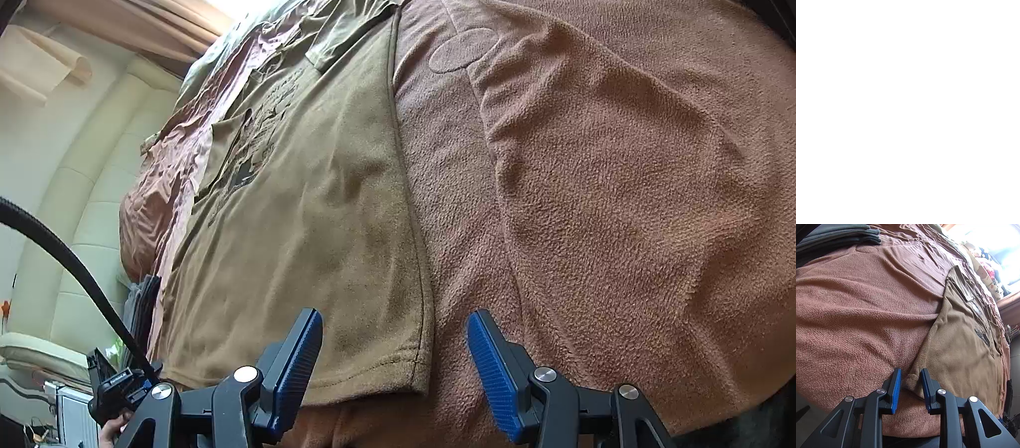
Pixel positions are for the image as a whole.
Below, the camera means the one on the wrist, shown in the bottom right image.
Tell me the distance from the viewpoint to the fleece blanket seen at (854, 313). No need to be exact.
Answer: That's 10 centimeters.
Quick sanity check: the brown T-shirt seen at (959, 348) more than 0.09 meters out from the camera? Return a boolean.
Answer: true
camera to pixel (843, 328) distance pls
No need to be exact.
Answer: Depth: 10 centimeters.
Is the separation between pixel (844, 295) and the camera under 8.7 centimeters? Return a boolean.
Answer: false
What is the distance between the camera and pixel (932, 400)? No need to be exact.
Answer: Approximately 6 centimeters.
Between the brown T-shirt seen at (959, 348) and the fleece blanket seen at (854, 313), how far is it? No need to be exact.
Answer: It's about 19 centimeters.
